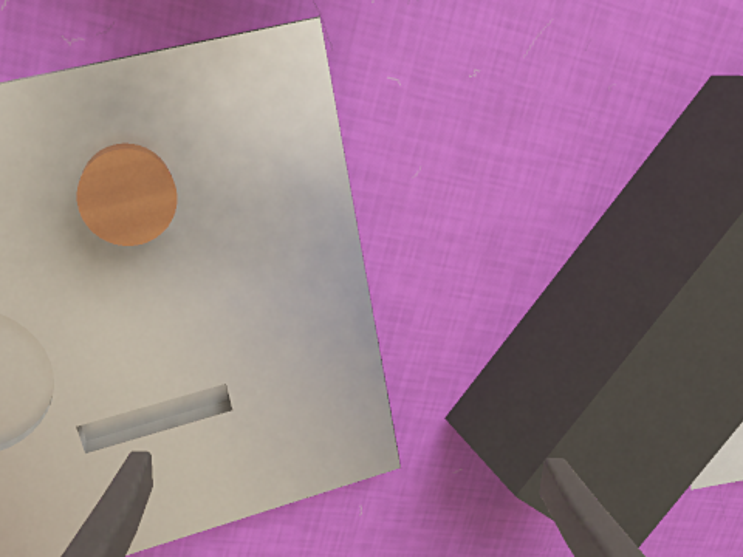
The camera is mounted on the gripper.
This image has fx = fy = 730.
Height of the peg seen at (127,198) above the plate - 0.6 inches
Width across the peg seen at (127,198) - 1.1 inches
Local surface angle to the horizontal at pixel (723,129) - 90 degrees
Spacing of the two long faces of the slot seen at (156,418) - 0.4 inches
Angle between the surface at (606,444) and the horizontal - 0 degrees
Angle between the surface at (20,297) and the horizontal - 0 degrees
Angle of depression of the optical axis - 65 degrees
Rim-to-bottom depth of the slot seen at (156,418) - 0.3 inches
